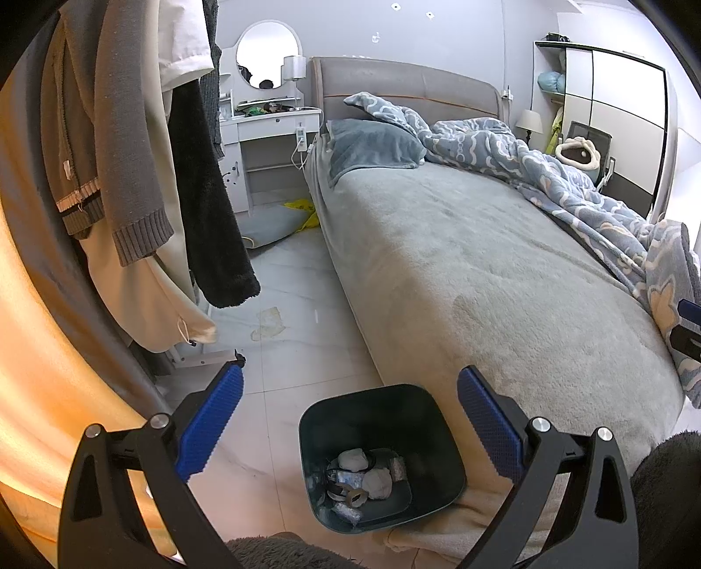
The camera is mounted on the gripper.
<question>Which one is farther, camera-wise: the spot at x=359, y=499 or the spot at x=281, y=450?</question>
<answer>spot at x=281, y=450</answer>
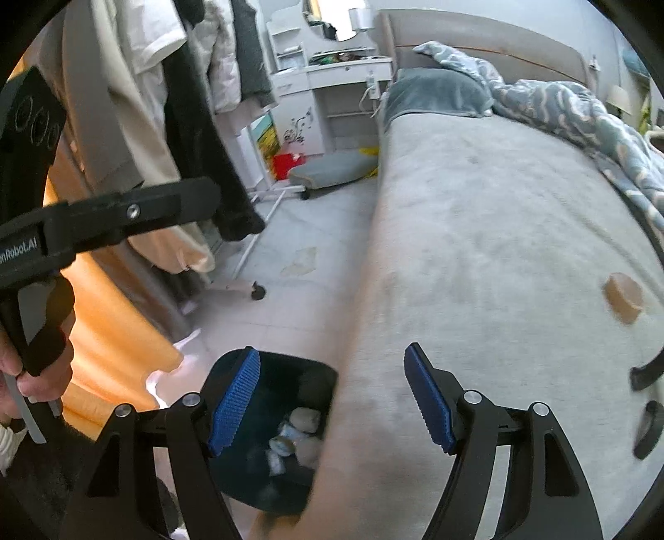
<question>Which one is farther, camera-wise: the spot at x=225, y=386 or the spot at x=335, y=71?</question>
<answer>spot at x=335, y=71</answer>
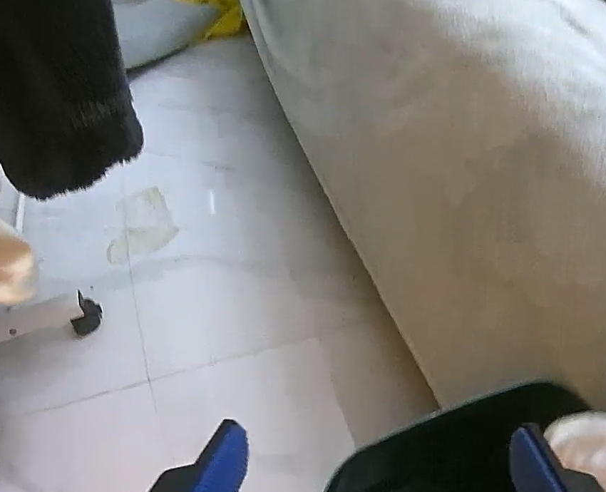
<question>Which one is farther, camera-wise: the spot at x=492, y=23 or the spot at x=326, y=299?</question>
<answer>spot at x=326, y=299</answer>
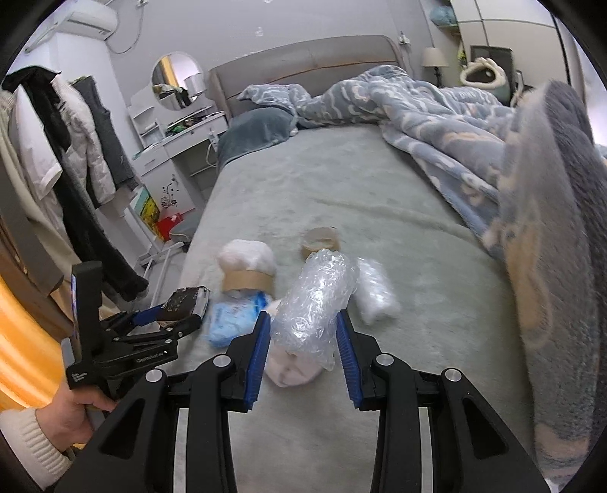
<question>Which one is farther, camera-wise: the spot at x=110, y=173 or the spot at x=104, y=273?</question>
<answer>spot at x=110, y=173</answer>
